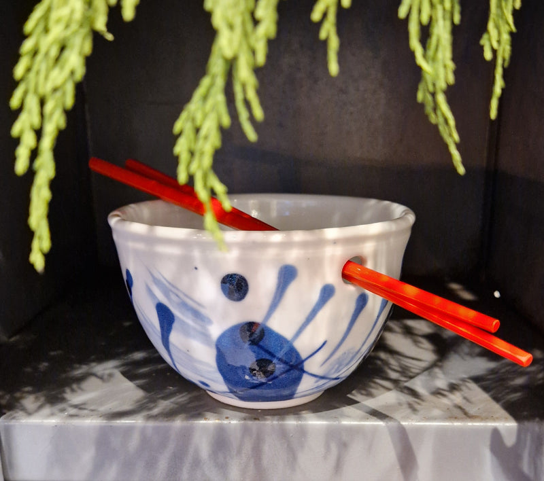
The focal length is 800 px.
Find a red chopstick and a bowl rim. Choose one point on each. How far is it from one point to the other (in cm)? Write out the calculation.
Red chopstick: at (351, 270), depth: about 35.7 cm
Bowl rim: at (268, 236), depth: about 34.6 cm
Gap in the image plane: about 4.0 cm
Depth gap = 35.7 - 34.6 = 1.1 cm
Distance = sqrt(gap in the image plane^2 + depth gap^2) = sqrt(4.0^2 + 1.1^2) = 4.1 cm
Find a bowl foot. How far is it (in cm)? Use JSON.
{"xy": [264, 403], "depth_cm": 39.2}
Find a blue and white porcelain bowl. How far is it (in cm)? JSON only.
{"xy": [260, 291], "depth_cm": 35.5}
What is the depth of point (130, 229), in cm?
36.3
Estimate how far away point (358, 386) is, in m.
0.417
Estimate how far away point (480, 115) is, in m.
0.551
